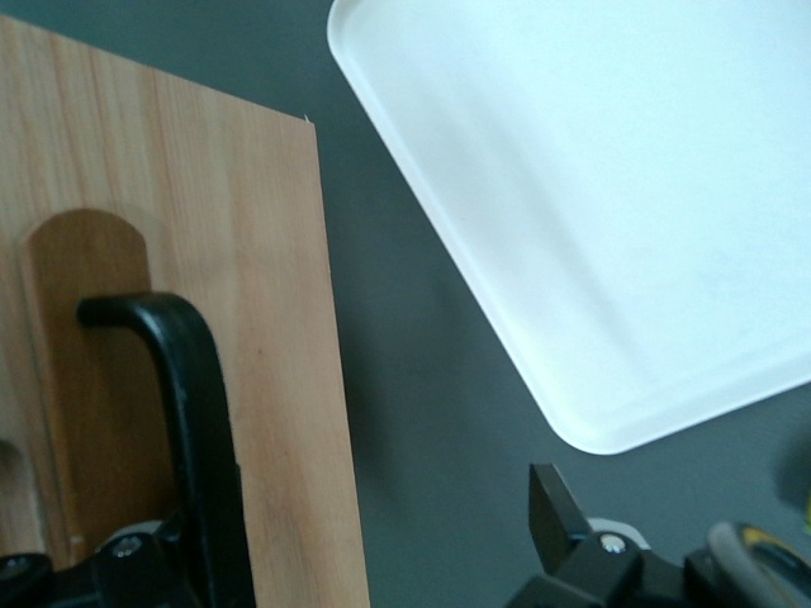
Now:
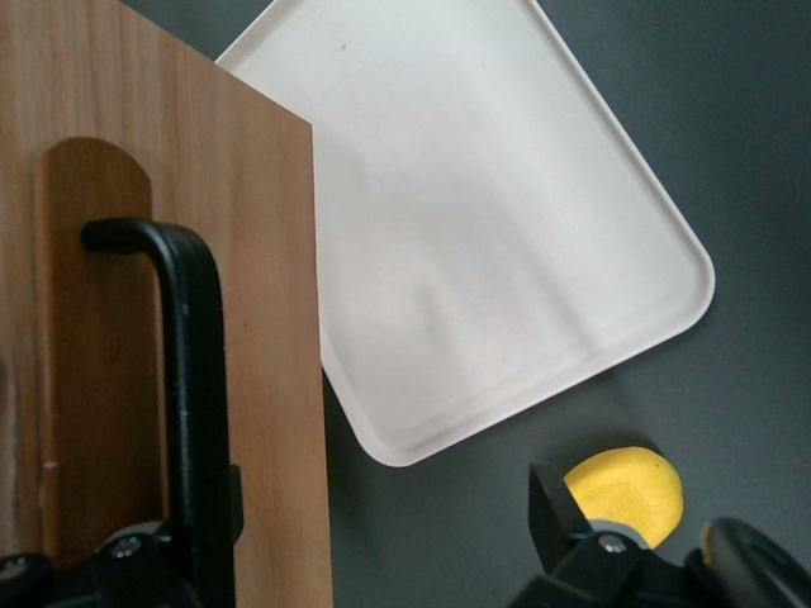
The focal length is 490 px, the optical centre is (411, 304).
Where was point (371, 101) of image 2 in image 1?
[557, 24]
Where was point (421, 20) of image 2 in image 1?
out of view
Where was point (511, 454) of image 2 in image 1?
[749, 440]
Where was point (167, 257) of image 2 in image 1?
moved
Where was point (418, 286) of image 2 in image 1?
[625, 249]
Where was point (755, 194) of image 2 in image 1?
out of view
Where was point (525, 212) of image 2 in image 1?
[779, 151]
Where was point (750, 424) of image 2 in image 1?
out of view
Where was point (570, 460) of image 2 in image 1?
out of view
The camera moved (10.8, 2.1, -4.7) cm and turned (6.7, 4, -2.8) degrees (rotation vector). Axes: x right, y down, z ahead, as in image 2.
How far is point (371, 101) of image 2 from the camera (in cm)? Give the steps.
Match in image 1: (557, 24)
Lens distortion: small
Corrected for the turn = (557, 24) rotated by (-6.7, -4, 2.8) degrees = (525, 106)
Disparity in x = 525 - 371 = 154 px
Pixels from centre = 525 - 411 = 114 px
Depth = (focal length × move right - pixels from centre × move ahead) / disparity = (490 × 10.8 - 114 × (-4.7)) / 154 = (5292 - (-535.8)) / 154 = 5827.8 / 154 = 37.8 cm
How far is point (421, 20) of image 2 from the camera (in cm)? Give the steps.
Match in image 1: out of view, so can't triangulate
Depth ≈ 36.2 cm
